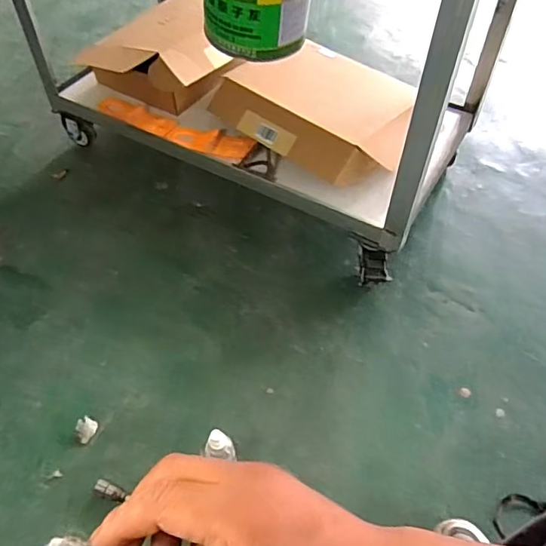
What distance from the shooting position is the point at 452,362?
0.93 m

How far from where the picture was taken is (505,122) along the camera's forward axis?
131.8 centimetres

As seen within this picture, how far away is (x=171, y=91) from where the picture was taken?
3.612 ft

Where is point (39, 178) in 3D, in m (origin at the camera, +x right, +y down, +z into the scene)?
(-0.567, -0.230, 1.244)

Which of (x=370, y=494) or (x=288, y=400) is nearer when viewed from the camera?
(x=370, y=494)

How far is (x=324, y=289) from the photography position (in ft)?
3.34

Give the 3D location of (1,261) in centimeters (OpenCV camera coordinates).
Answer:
(-58.3, -2.5, 110.0)

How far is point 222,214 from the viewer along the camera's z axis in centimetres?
115.9

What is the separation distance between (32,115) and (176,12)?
49.5 cm

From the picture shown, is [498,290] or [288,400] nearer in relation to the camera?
[288,400]

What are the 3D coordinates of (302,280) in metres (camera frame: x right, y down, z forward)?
(0.059, 0.014, 1.034)

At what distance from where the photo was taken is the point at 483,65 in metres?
1.06

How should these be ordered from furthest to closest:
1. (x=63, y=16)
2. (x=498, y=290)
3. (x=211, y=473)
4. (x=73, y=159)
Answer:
(x=63, y=16) > (x=73, y=159) > (x=498, y=290) > (x=211, y=473)

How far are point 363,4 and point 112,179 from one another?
1.11 metres

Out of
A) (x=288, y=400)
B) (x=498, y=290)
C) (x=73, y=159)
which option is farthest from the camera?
(x=73, y=159)

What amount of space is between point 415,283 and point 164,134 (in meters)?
0.62

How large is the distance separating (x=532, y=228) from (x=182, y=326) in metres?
0.78

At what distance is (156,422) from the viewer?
34.18 inches

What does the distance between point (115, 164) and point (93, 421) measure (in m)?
0.67

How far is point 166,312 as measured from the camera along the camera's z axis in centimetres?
100.6

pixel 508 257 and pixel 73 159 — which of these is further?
pixel 73 159

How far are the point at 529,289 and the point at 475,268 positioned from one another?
0.11 m

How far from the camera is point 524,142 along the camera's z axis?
1.29m
